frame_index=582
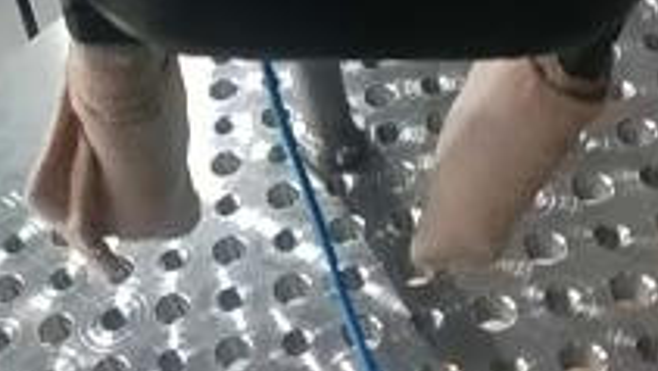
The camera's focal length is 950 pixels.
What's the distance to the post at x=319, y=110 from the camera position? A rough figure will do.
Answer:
9 inches
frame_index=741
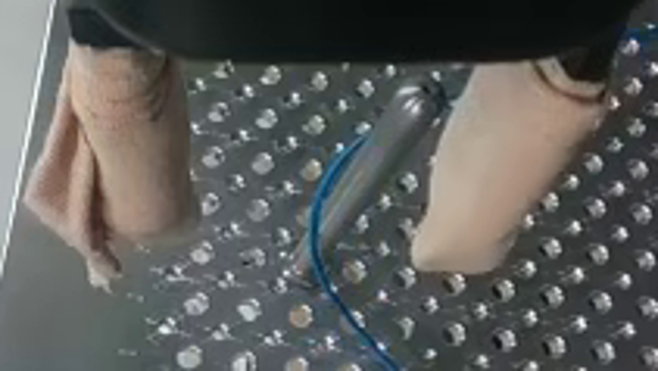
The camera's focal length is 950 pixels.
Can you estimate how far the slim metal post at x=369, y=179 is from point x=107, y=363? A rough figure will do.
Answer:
5 inches
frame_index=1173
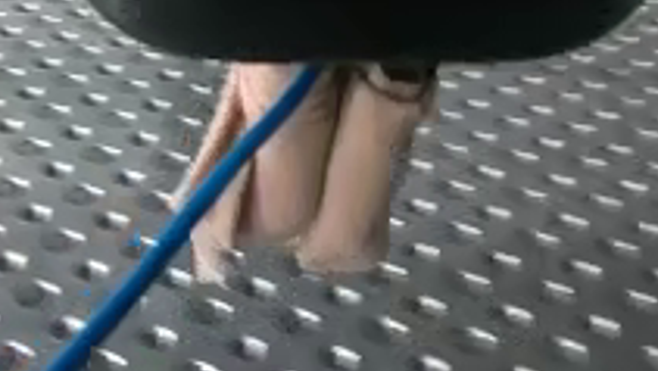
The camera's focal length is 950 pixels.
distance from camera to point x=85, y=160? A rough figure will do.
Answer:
10 inches
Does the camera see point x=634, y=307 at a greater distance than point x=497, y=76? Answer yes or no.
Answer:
No
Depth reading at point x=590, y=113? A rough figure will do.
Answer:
12 inches
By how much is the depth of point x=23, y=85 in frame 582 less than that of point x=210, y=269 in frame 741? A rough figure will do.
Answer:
3 inches
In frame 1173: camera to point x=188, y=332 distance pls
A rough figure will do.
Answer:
8 inches
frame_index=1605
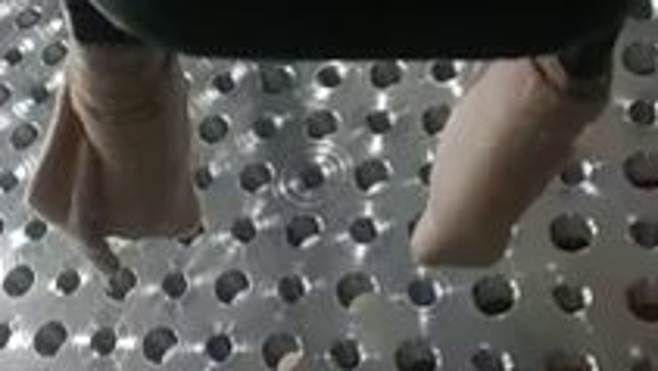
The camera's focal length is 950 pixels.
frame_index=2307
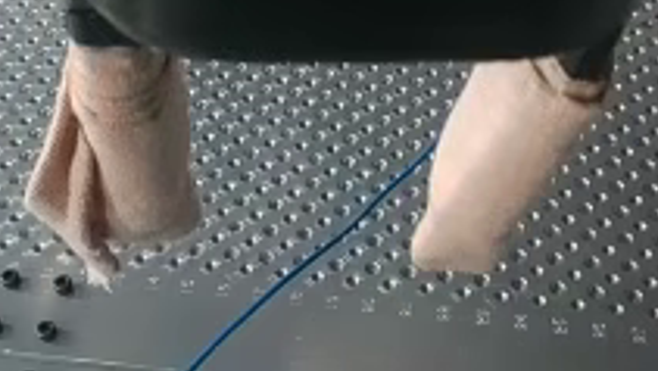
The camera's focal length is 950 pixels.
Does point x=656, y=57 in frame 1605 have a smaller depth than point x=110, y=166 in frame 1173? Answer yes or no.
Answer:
Yes
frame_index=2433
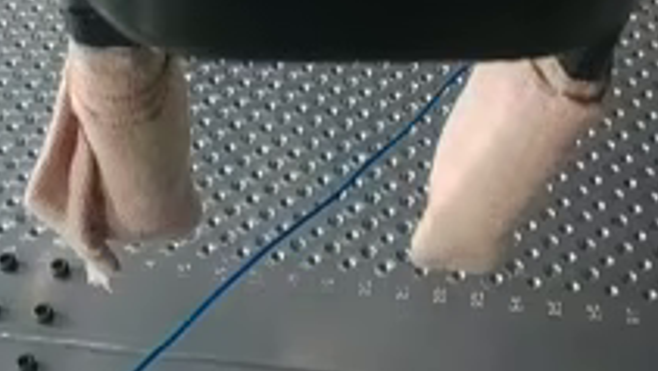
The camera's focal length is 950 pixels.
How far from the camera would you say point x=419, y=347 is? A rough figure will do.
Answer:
19 inches
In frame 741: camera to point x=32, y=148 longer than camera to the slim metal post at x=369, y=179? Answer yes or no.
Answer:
Yes
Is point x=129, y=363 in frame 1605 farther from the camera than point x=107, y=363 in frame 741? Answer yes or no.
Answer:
No
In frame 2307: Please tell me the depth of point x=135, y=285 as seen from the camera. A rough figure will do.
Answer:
20 inches
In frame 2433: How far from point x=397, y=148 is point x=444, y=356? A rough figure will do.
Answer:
6 inches
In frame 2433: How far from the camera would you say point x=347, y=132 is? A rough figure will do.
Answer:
23 inches
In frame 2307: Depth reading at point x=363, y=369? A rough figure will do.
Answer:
19 inches
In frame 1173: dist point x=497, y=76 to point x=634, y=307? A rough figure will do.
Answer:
5 inches
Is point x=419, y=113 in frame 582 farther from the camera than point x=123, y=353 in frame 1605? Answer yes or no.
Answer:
Yes
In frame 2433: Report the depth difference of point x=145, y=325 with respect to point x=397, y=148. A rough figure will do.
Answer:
-4 inches
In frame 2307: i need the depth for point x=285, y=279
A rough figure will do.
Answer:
21 inches
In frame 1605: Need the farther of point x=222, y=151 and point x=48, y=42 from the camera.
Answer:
Point x=48, y=42
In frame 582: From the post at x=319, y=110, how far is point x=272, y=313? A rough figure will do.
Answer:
2 inches
